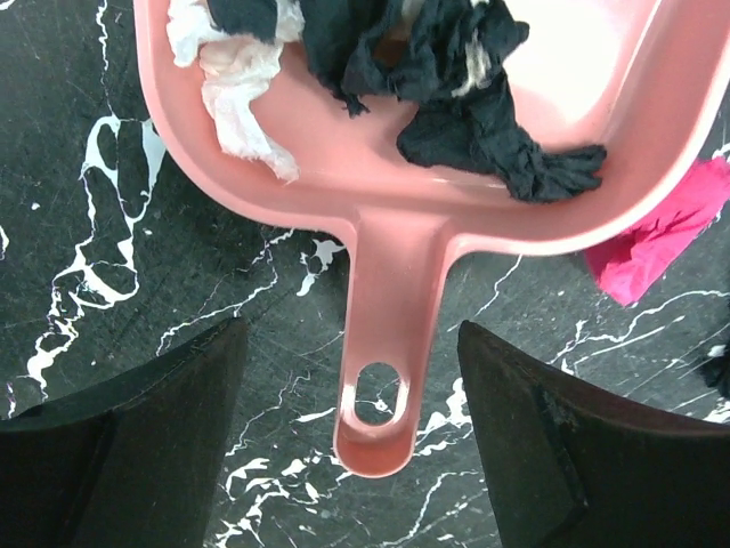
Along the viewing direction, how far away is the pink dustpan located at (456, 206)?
5.2 in
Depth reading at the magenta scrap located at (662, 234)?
5.1 in
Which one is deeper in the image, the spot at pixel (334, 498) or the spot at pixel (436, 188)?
The spot at pixel (334, 498)
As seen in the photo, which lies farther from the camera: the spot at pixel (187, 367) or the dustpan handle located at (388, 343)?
The dustpan handle located at (388, 343)
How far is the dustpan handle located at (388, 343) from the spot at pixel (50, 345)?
5.8 in
